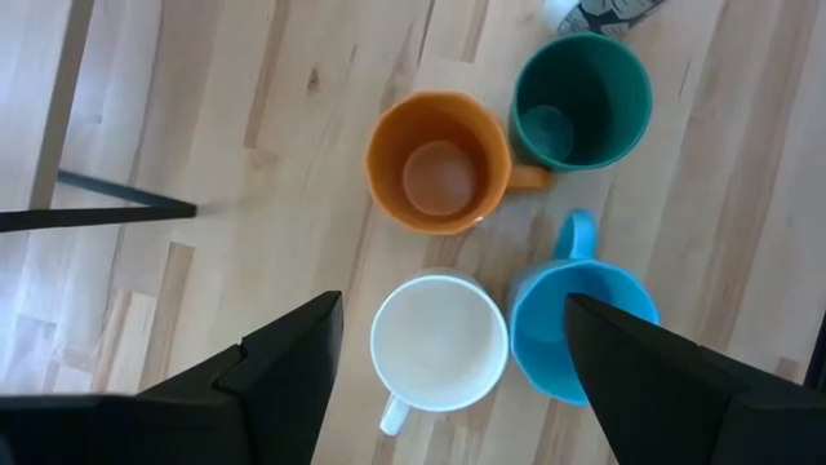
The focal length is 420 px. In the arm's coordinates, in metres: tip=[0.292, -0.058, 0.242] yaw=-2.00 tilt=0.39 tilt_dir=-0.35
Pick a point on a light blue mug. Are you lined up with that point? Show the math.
Light blue mug: at (541, 328)
Where the gripper would land: (441, 275)
Error right in the picture ≈ 0.083 m
Error up in the picture ≈ -0.048 m
Picture right, in the arm's axes = (cos(yaw), sin(yaw)) = (cos(-2.00), sin(-2.00)) = (-0.416, -0.909)
Picture up, in the arm's axes = (-sin(yaw), cos(yaw)) = (0.909, -0.416)
Move = error right × picture right + error up × picture up = 0.083 × (-0.416, -0.909) + (-0.048) × (0.909, -0.416) = (-0.078, -0.055) m
New position = tip + move = (0.292, -0.058) + (-0.078, -0.055) = (0.214, -0.113) m
Length of the move = √((-0.078)² + (-0.055)²) = 0.095 m
Lined up (within 0.02 m)? 0.095 ≥ 0.02, so no
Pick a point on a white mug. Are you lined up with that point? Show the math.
White mug: at (439, 342)
Where the gripper would land: (441, 275)
Error right in the picture ≈ 0.000 m
Error up in the picture ≈ -0.055 m
Picture right, in the arm's axes = (cos(yaw), sin(yaw)) = (cos(-2.00), sin(-2.00)) = (-0.416, -0.909)
Picture up, in the arm's axes = (-sin(yaw), cos(yaw)) = (0.909, -0.416)
Move = error right × picture right + error up × picture up = 0.000 × (-0.416, -0.909) + (-0.055) × (0.909, -0.416) = (-0.050, 0.023) m
New position = tip + move = (0.292, -0.058) + (-0.050, 0.023) = (0.242, -0.035) m
Length of the move = √((-0.050)² + 0.023²) = 0.055 m
Lined up (within 0.02 m)? 0.055 ≥ 0.02, so no
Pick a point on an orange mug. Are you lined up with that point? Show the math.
Orange mug: at (439, 175)
Where the gripper would land: (441, 275)
Error right in the picture ≈ 0.001 m
Error up in the picture ≈ 0.077 m
Picture right, in the arm's axes = (cos(yaw), sin(yaw)) = (cos(-2.00), sin(-2.00)) = (-0.416, -0.909)
Picture up, in the arm's axes = (-sin(yaw), cos(yaw)) = (0.909, -0.416)
Move = error right × picture right + error up × picture up = 0.001 × (-0.416, -0.909) + 0.077 × (0.909, -0.416) = (0.070, -0.033) m
New position = tip + move = (0.292, -0.058) + (0.070, -0.033) = (0.362, -0.091) m
Length of the move = √(0.070² + (-0.033)²) = 0.077 m
Lined up (within 0.02 m)? 0.077 ≥ 0.02, so no
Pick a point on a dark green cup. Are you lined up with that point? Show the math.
Dark green cup: at (582, 100)
Where the gripper would land: (441, 275)
Error right in the picture ≈ 0.105 m
Error up in the picture ≈ 0.125 m
Picture right, in the arm's axes = (cos(yaw), sin(yaw)) = (cos(-2.00), sin(-2.00)) = (-0.416, -0.909)
Picture up, in the arm's axes = (-sin(yaw), cos(yaw)) = (0.909, -0.416)
Move = error right × picture right + error up × picture up = 0.105 × (-0.416, -0.909) + 0.125 × (0.909, -0.416) = (0.070, -0.147) m
New position = tip + move = (0.292, -0.058) + (0.070, -0.147) = (0.362, -0.205) m
Length of the move = √(0.070² + (-0.147)²) = 0.163 m
Lined up (within 0.02 m)? 0.163 ≥ 0.02, so no
